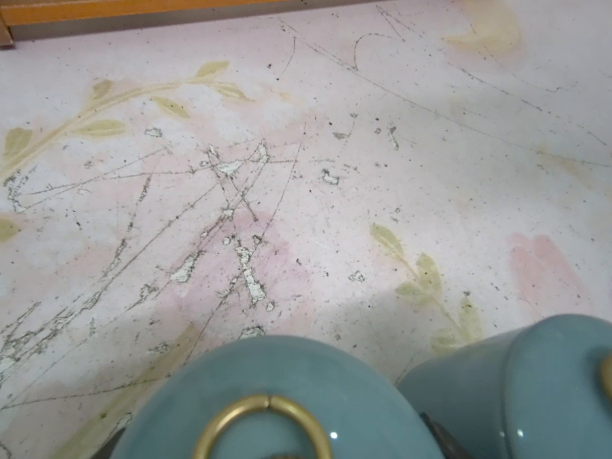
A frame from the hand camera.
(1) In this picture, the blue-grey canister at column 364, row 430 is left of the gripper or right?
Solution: right
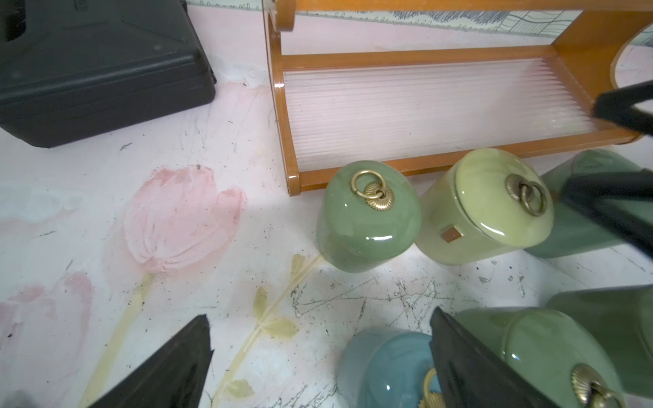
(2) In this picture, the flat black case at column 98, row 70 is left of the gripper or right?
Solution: left
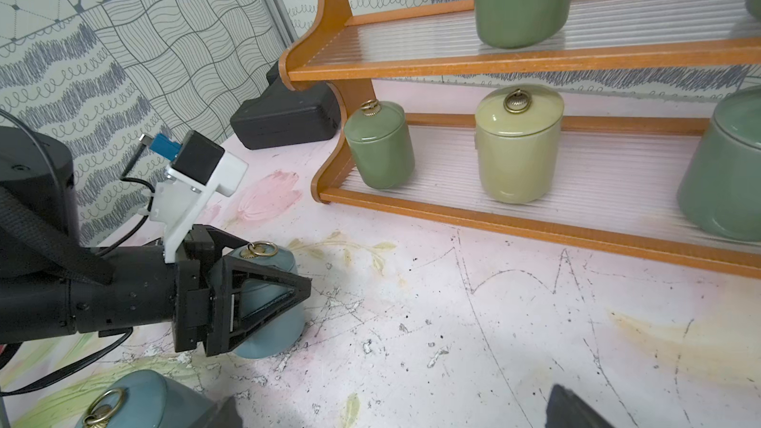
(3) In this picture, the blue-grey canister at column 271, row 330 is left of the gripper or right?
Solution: left
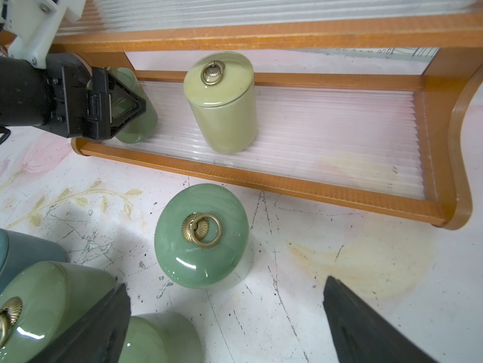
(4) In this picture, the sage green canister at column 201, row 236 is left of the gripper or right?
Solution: left
